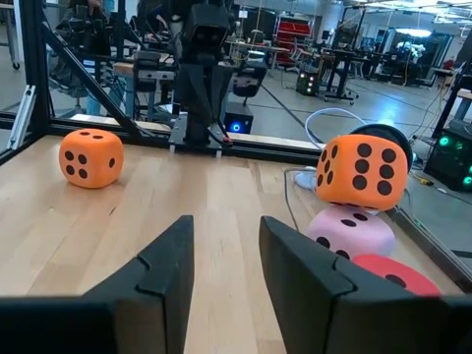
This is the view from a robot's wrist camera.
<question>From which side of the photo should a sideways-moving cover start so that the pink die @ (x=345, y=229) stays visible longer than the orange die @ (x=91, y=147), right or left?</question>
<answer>Left</answer>
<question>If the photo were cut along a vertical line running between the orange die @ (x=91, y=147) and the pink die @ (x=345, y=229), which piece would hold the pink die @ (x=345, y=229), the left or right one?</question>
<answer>Right</answer>
